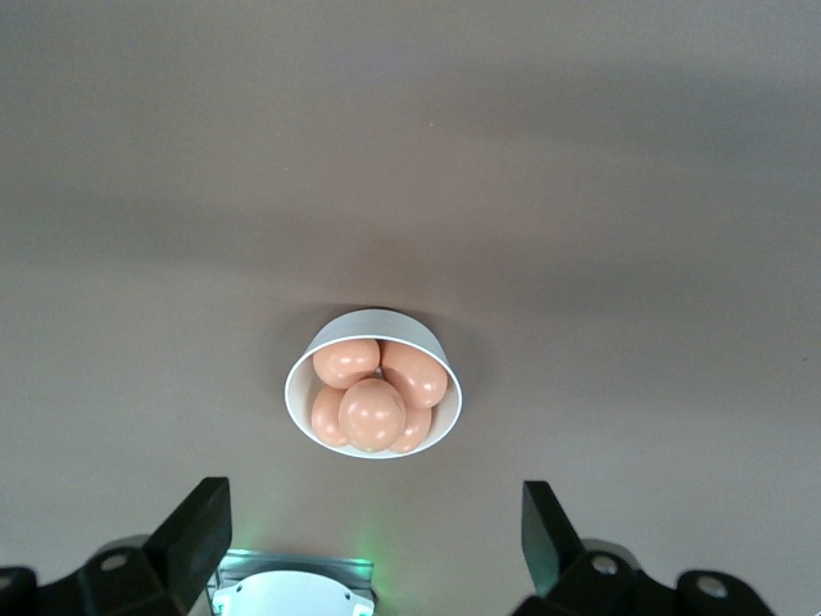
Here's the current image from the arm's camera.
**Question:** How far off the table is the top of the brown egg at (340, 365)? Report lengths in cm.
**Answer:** 4.6 centimetres

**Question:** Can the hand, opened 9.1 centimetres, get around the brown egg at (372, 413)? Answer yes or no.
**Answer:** yes

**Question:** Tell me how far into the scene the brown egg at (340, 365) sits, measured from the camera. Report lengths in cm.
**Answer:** 31.1 centimetres

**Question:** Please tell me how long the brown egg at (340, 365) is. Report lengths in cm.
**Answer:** 4.2 centimetres

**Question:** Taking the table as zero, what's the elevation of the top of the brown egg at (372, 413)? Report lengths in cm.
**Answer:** 7.8 centimetres

